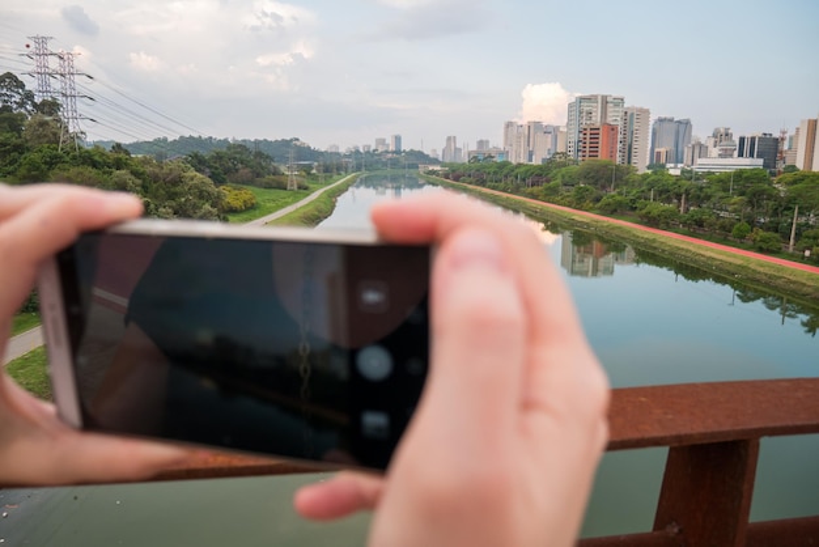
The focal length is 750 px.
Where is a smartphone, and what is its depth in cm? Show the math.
Location: (238, 338)
Endpoints: (42, 314), (427, 353)
Apparent size = sqrt((427 - 42)**2 + (353 - 314)**2) = 387 px
True size ~ 13.0 cm
Distance from the camera = focal length * true size / apparent size = 750 * 13.0 / 387 = 25.2 cm
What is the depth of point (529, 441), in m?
0.24
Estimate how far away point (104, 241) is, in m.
0.25
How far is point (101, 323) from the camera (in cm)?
25.6
